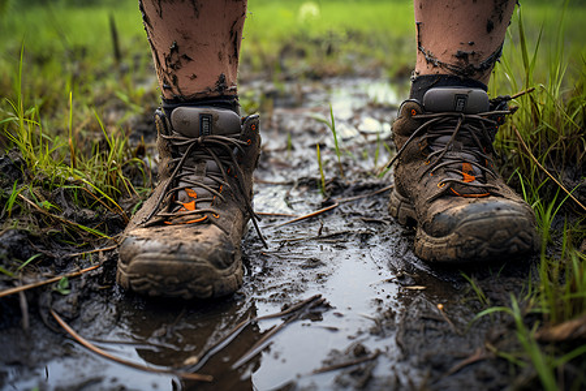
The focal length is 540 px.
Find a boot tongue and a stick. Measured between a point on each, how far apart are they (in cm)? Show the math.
Boot tongue: pixel (195, 160), depth: about 57.8 cm
Stick: pixel (124, 361), depth: about 44.2 cm
Offset in the image plane: about 17.7 cm
Depth offset = 57.8 - 44.2 = 13.6 cm
Straight-line distance = sqrt(offset in the image plane^2 + depth offset^2) = sqrt(17.7^2 + 13.6^2) = 22.3 cm
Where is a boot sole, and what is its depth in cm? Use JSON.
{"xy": [469, 236], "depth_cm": 50.6}
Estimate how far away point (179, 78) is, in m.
0.560
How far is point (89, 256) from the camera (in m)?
0.560
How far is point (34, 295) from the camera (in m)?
0.489
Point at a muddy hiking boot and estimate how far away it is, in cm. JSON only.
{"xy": [194, 206], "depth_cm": 55.6}
